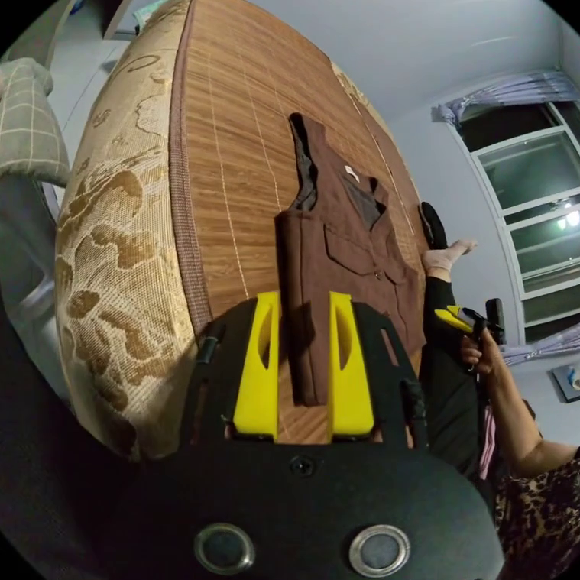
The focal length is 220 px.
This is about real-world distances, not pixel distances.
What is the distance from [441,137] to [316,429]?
9.413ft

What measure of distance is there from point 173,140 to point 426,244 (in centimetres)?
113.6

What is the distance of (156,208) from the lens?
0.455 ft

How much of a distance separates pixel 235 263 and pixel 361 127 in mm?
843

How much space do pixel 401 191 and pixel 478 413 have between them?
34.80 inches

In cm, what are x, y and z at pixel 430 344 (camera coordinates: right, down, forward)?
(41.5, 15.8, 53.9)

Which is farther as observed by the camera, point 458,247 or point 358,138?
point 458,247

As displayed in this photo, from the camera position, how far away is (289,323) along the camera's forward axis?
0.199 metres

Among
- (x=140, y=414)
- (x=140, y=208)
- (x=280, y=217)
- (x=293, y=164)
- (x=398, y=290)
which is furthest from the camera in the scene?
(x=398, y=290)

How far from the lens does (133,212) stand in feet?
0.423

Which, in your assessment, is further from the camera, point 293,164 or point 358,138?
point 358,138

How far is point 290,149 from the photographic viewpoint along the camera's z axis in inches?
11.05

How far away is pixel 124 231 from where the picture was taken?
4.91 inches

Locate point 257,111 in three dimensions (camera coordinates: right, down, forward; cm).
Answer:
(-4.9, -25.6, 24.7)

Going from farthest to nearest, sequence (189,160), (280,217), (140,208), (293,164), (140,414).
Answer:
(293,164) > (280,217) > (189,160) > (140,208) > (140,414)

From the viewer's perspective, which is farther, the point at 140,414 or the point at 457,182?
the point at 457,182

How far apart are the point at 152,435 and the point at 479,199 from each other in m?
2.697

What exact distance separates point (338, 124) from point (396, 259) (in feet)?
1.293

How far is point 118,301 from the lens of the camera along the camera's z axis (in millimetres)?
118

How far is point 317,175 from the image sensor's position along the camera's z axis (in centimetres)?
28.9

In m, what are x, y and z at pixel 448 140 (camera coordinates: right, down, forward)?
(1.692, -1.672, 1.614)

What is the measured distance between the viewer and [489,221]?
1526mm

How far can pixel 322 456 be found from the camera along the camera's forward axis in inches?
1.79
